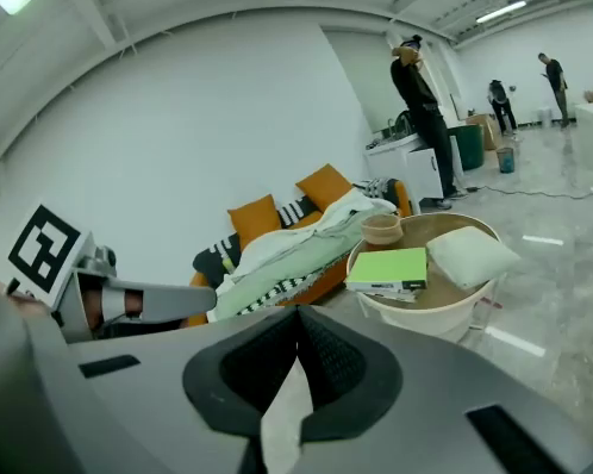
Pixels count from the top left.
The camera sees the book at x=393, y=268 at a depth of 0.53 meters.
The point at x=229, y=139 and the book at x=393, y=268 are 1.52 meters apart.
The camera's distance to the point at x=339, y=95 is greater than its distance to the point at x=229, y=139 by 0.24 meters.
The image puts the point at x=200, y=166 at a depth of 1.32 meters.
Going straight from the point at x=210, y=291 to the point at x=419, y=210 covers 1.97 meters.
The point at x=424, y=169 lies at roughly 1.32 meters from the camera.
